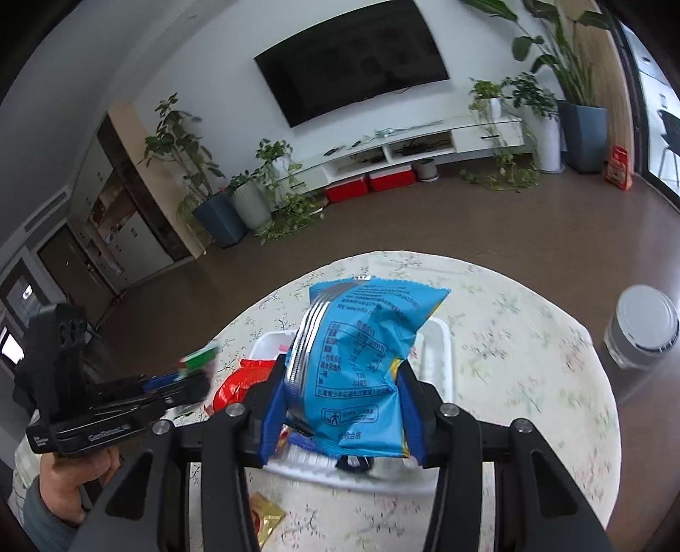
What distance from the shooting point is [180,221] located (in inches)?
100.48

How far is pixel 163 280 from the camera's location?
2.902m

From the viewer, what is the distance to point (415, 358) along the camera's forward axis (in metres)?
0.294

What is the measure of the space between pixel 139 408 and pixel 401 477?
8.35 inches

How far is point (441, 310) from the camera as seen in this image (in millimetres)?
333

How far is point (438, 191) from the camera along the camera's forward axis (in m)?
1.627

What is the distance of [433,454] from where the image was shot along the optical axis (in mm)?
63

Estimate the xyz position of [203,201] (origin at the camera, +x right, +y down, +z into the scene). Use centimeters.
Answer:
(-140.2, -96.2, 228.1)

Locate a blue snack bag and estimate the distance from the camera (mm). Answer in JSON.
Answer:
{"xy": [361, 365], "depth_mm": 101}

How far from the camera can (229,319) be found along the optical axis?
1.530 meters

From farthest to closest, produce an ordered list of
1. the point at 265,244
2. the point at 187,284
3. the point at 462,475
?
the point at 187,284, the point at 265,244, the point at 462,475

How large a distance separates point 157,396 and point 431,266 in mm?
398

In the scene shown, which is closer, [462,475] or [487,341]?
[462,475]

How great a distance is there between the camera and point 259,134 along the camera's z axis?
189.8 cm

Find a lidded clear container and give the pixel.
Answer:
[644,327]

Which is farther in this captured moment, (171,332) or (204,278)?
(204,278)

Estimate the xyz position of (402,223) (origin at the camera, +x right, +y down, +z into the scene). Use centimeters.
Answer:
(36.9, -42.8, 149.2)

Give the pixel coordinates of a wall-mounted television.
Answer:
(353, 60)

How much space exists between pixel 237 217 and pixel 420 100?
1976mm

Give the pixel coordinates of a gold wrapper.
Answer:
[266, 516]

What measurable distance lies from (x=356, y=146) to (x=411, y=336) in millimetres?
1995
